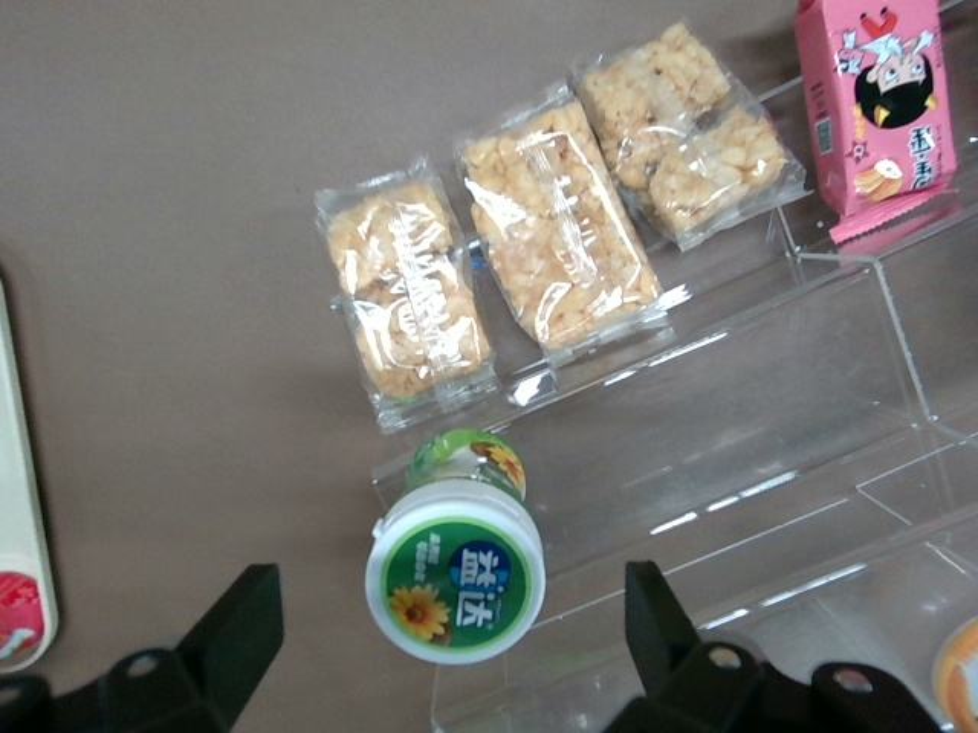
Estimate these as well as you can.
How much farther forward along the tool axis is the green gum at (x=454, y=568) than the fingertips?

Roughly 1.9 centimetres

